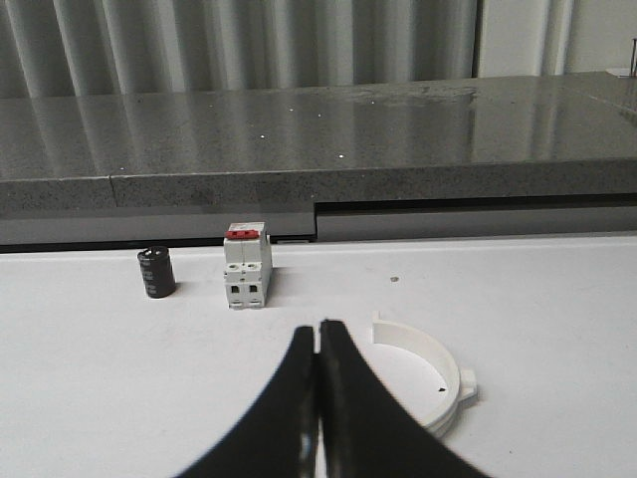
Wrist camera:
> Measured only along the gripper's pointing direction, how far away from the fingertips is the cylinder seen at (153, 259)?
34.3 cm.
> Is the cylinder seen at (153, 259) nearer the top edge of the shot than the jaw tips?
Yes.
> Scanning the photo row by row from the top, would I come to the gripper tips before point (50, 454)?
Yes.
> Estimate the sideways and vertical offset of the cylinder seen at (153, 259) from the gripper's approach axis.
Left 16.5 cm / down 12.9 cm.
